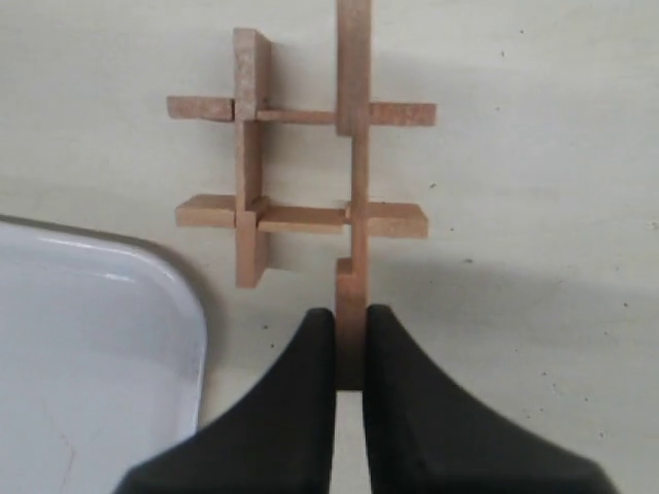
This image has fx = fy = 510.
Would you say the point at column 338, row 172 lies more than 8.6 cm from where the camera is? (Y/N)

Y

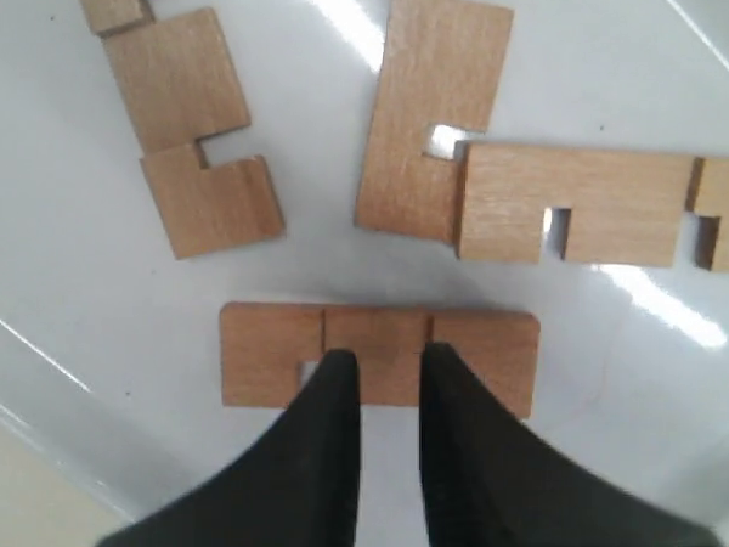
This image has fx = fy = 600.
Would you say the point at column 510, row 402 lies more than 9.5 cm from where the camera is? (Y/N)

Y

